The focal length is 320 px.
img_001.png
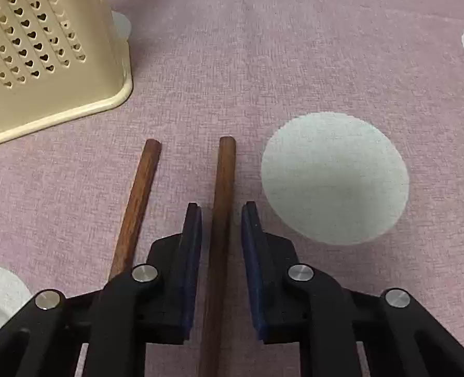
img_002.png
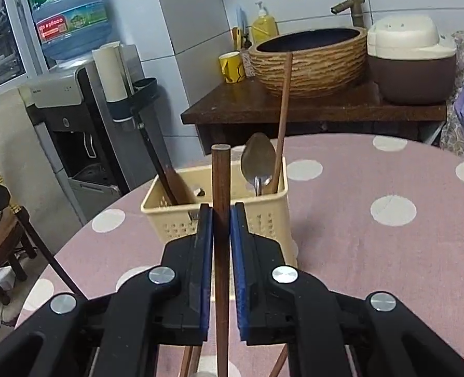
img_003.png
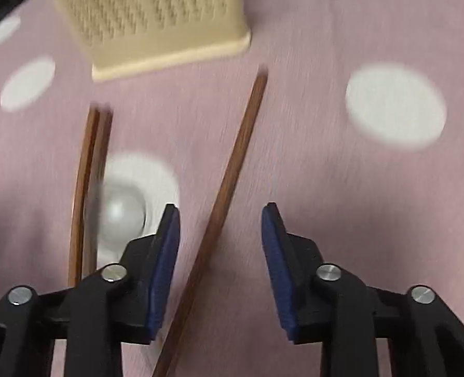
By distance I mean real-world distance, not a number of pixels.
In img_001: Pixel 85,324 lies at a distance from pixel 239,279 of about 0.069m.
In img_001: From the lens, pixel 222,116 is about 0.159m away.
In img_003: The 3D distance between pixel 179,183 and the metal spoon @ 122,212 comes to 0.037m.
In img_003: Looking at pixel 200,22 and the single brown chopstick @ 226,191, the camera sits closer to the single brown chopstick @ 226,191.
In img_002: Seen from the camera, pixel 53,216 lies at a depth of 1.136m.
